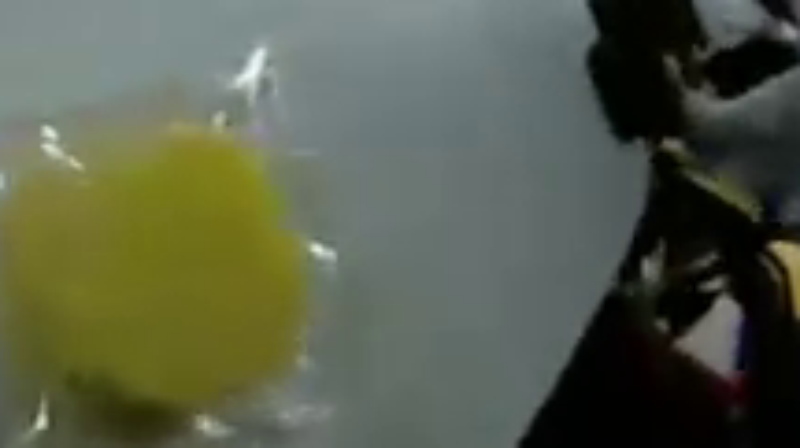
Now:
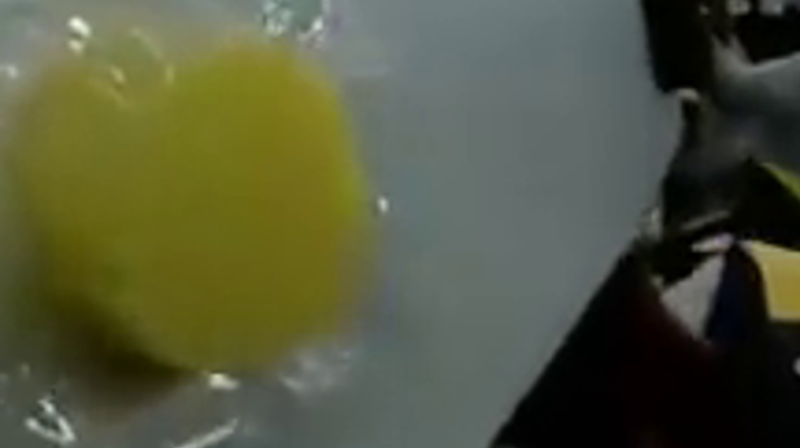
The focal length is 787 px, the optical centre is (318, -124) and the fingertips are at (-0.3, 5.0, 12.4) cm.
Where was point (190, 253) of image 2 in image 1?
[161, 304]
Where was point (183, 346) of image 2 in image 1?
[156, 387]
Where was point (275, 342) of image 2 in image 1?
[249, 380]
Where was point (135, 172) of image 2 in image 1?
[106, 239]
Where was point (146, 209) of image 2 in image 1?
[119, 269]
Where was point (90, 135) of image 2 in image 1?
[61, 216]
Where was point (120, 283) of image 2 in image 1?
[100, 339]
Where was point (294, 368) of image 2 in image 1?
[275, 417]
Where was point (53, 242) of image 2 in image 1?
[42, 310]
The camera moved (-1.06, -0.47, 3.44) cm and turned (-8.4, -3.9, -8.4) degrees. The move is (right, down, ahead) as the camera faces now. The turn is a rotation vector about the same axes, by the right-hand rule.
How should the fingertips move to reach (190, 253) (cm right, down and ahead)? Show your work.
Match in image 1: (161, 304)
Lens distortion: too large to triangulate
Depth by eye ~ 14.2 cm
Right of the camera ~ -2.5 cm
Down from the camera ~ 7.5 cm
Offset = (right, down, depth) - fingertips = (-2.5, 7.5, 14.2) - (-0.3, 5.0, 12.4) = (-2.2, 2.5, 1.8) cm
Would closing now pinch that exact spot? no
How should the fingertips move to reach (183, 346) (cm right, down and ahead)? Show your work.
Match in image 1: (156, 387)
Lens distortion: too large to triangulate
Depth by eye ~ 13.6 cm
Right of the camera ~ -2.7 cm
Down from the camera ~ 9.4 cm
Offset = (right, down, depth) - fingertips = (-2.7, 9.4, 13.6) - (-0.3, 5.0, 12.4) = (-2.4, 4.4, 1.2) cm
Would closing now pinch that exact spot? no
